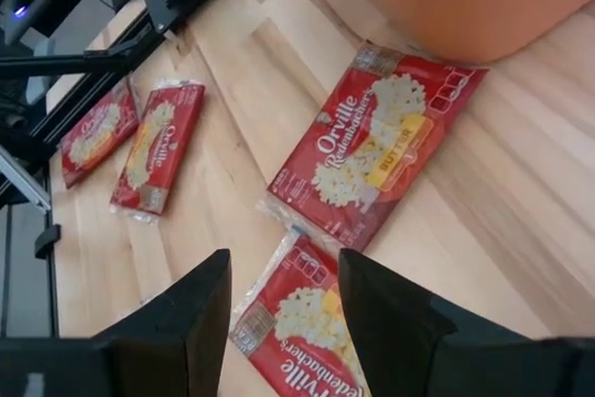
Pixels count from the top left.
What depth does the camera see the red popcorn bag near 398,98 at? About 27.4 cm.
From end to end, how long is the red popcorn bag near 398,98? About 16.2 cm.
